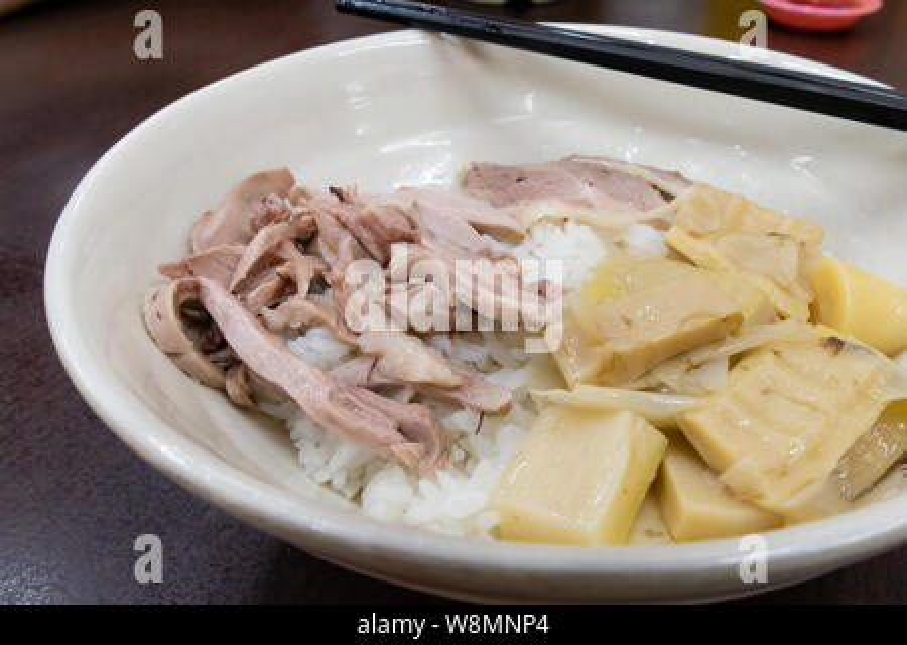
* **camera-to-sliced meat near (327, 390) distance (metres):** 0.230
